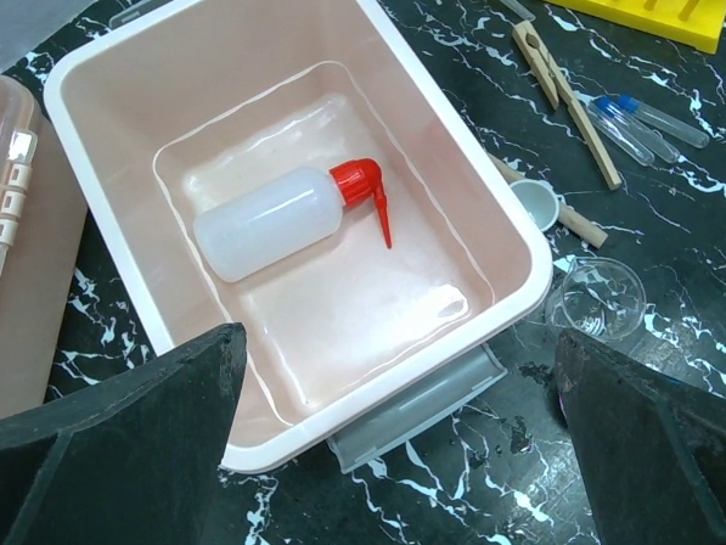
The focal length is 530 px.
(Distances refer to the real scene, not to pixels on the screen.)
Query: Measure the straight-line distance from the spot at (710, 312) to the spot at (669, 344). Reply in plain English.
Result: 0.044m or so.
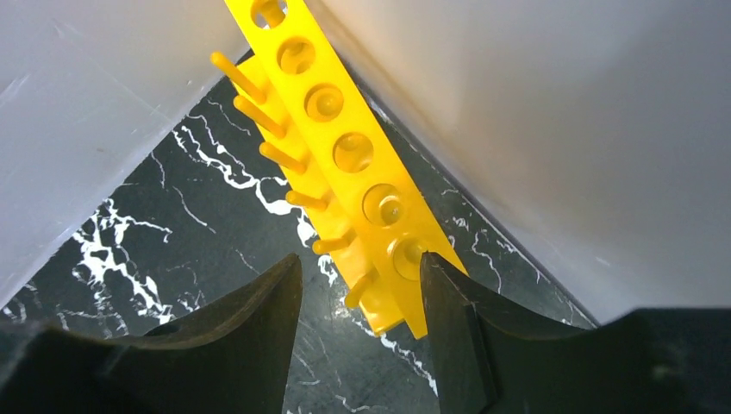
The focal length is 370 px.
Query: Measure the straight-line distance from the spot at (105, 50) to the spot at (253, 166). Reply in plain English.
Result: 0.118m or so.
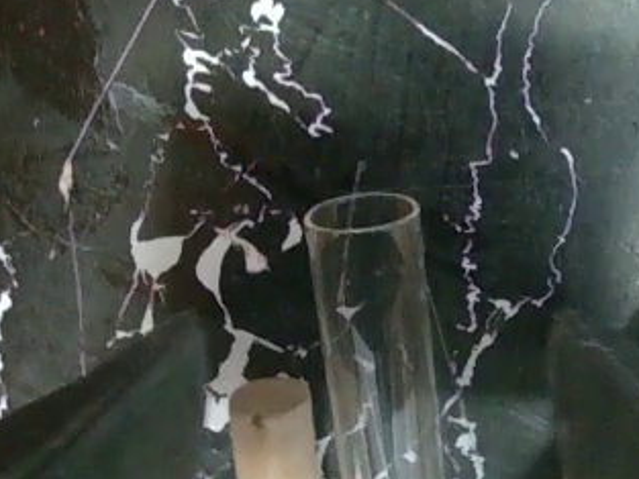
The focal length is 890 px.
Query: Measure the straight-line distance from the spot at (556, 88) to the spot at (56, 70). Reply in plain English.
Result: 0.081m or so.
